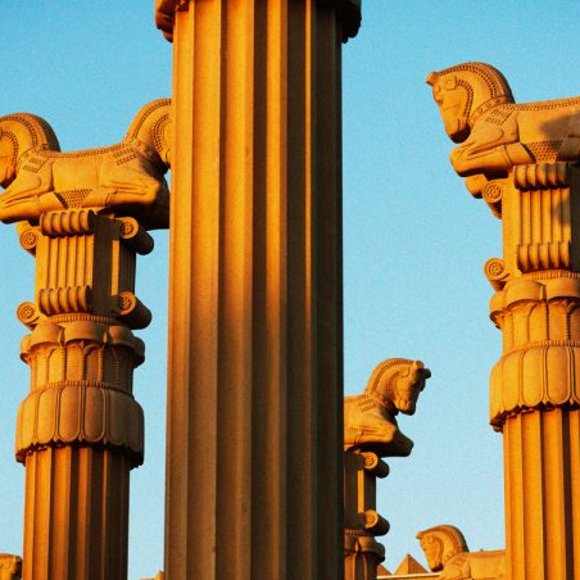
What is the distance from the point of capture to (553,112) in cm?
2260

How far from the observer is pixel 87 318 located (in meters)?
22.6

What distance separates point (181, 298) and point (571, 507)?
8.18 metres

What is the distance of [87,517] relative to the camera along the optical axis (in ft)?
71.1

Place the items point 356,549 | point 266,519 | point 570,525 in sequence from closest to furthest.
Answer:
1. point 266,519
2. point 570,525
3. point 356,549

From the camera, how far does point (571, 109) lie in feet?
74.1

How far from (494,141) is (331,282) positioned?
29.5 ft

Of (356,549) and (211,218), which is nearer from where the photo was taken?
(211,218)

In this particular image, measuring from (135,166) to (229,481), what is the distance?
391 inches

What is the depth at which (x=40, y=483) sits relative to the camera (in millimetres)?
22019

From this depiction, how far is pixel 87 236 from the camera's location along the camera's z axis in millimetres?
22723

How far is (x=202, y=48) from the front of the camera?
14602 millimetres

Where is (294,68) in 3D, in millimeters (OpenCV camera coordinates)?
(30, -1480, 14456)

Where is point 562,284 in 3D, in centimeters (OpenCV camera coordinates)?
(278, -6, 2199)

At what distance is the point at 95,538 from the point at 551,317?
516cm

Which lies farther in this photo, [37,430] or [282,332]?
[37,430]

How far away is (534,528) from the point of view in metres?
21.1

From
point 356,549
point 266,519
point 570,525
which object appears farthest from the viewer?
point 356,549

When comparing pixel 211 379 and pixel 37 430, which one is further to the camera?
pixel 37 430

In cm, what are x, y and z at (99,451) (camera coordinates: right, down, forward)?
(-195, 165, 2212)

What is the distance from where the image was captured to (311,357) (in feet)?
44.8

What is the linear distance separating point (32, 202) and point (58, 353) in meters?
1.69

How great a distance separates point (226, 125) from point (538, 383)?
26.7ft
